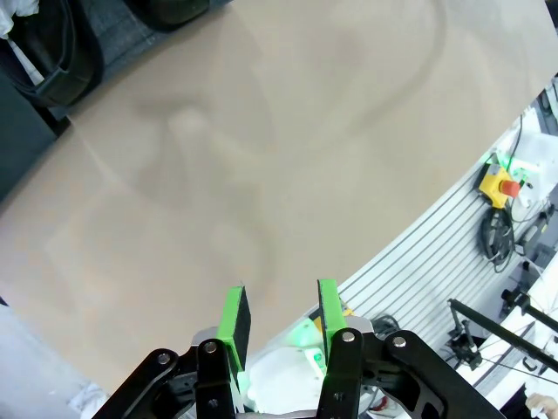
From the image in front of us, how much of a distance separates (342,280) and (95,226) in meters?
0.334

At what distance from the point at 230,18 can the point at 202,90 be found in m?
0.091

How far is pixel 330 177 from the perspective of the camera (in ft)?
1.288

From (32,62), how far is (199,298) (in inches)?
12.74

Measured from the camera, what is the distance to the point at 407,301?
0.678 metres

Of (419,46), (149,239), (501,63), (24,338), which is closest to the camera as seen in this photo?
(149,239)

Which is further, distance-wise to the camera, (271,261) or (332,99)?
(271,261)

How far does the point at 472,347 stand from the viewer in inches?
27.20

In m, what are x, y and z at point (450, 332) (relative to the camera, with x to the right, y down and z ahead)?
(0.480, 0.332, 0.762)

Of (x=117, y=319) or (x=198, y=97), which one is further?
(x=117, y=319)

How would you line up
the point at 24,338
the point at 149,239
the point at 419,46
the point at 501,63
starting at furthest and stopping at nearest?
1. the point at 24,338
2. the point at 501,63
3. the point at 419,46
4. the point at 149,239

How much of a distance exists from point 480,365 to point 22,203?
1.085 meters

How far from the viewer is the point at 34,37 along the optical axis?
0.164 metres

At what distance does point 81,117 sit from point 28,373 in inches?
72.14

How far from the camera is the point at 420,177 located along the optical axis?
0.433m

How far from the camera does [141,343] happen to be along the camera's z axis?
379mm

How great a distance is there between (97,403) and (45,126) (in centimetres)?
186.0

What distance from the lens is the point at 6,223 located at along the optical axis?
28.8cm

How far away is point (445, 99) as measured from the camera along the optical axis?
41.3 cm

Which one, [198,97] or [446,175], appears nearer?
[198,97]

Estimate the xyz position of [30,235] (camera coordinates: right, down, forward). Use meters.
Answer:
(-0.308, 0.026, 0.302)

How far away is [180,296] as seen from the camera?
14.87 inches

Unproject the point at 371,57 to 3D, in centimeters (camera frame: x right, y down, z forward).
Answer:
(11.9, -20.4, 36.5)
